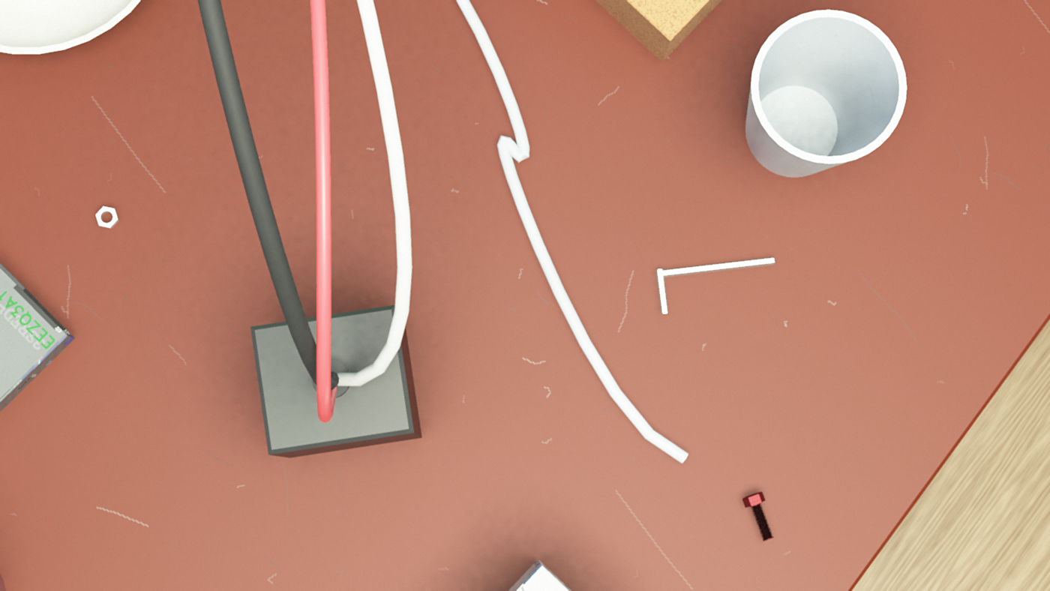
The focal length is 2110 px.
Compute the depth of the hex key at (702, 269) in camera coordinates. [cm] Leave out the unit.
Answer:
106.0
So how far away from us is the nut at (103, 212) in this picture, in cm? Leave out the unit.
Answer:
105.9
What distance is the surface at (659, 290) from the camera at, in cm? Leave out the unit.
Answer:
105.9
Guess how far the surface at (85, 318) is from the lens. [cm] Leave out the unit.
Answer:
105.8
